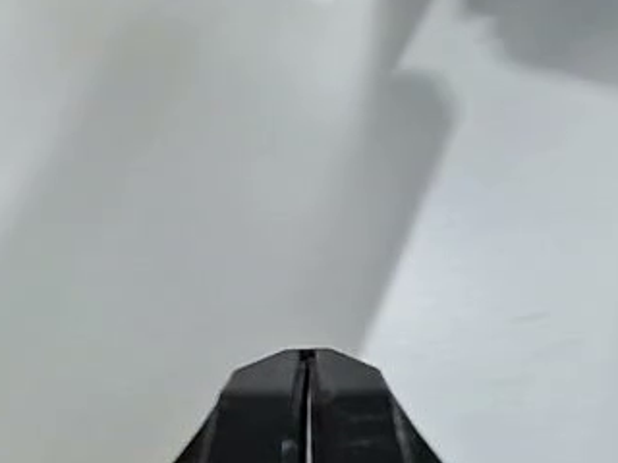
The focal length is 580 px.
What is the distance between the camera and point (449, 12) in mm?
152

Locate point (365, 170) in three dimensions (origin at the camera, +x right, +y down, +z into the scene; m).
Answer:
(0.013, -0.013, 0.134)

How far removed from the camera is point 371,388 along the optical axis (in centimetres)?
7.7

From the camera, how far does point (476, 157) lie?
13.2 centimetres

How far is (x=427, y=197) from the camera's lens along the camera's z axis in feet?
0.423

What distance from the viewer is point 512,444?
0.102 meters

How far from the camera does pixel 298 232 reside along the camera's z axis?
130 mm

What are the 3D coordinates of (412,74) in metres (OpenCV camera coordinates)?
(0.024, -0.036, 0.145)

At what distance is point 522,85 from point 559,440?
7.9 centimetres

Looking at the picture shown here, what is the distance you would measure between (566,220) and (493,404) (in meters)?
0.042

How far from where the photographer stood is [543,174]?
0.127 metres

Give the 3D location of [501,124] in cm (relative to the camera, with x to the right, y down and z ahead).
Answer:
(4.2, -2.3, 13.5)

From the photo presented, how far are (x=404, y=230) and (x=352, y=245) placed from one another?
0.038 feet

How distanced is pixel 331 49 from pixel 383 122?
2.6cm

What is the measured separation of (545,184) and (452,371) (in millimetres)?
45

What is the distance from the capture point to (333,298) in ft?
0.397

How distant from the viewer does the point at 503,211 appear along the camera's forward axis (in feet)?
0.409

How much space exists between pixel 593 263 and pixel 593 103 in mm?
38
